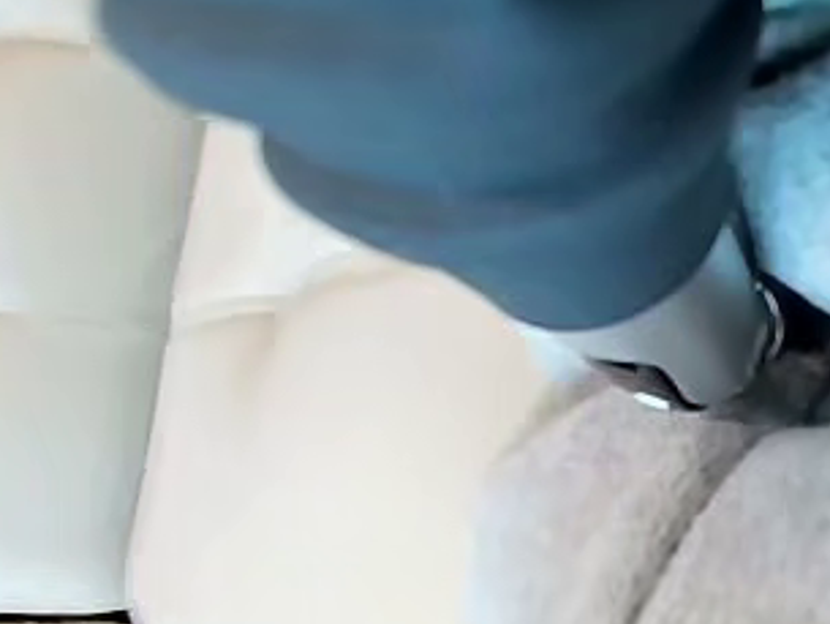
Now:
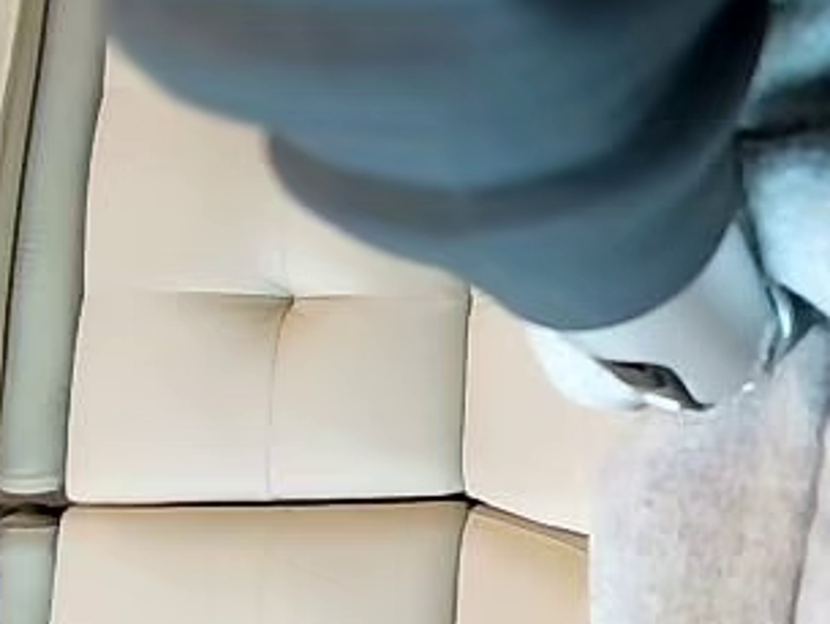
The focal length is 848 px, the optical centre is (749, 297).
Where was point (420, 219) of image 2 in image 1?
on the gripper
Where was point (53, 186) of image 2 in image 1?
out of view
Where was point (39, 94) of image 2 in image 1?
out of view
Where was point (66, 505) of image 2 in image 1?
out of view
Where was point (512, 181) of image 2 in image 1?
on the gripper
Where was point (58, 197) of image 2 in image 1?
out of view
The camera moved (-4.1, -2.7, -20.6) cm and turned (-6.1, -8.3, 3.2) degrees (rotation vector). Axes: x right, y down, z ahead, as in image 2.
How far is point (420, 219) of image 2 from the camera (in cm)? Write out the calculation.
In image 1: it moves with the camera, so can't triangulate
Depth by eye ≈ 6.5 cm
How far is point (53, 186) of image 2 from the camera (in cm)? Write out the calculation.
In image 1: out of view, so can't triangulate
Depth by eye ≈ 87.8 cm
